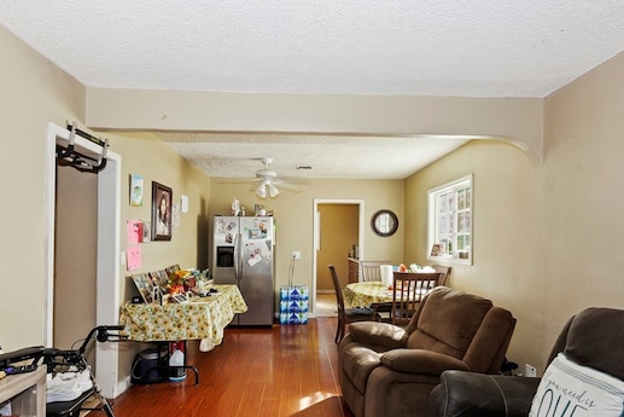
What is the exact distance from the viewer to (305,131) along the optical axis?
3.05 m

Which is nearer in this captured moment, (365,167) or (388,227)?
(365,167)

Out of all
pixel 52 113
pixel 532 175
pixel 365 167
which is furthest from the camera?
pixel 365 167

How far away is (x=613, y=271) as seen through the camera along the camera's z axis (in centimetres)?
235

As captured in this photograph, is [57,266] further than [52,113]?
Yes

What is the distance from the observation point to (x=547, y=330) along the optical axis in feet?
9.82

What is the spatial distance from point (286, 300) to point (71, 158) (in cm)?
435

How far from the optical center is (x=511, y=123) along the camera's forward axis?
10.2ft

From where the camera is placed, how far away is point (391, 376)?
104 inches

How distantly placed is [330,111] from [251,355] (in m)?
3.05

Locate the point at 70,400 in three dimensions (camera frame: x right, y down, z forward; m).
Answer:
(-1.30, 1.03, 2.29)

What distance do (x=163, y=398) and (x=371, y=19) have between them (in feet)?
10.5

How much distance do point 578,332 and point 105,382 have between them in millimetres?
3399

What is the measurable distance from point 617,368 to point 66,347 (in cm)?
376

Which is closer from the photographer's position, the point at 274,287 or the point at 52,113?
the point at 52,113

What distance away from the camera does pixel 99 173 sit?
11.5 ft

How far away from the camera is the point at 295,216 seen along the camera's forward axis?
23.8 feet

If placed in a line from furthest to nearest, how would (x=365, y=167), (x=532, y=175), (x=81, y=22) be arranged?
(x=365, y=167) > (x=532, y=175) > (x=81, y=22)

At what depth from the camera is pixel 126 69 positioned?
2647 millimetres

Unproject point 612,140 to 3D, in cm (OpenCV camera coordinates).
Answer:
(164, -37, 239)

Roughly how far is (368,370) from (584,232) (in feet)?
5.17

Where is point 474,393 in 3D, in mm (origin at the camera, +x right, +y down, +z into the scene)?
(799, 906, 2107)

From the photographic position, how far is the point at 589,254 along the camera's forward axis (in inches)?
101
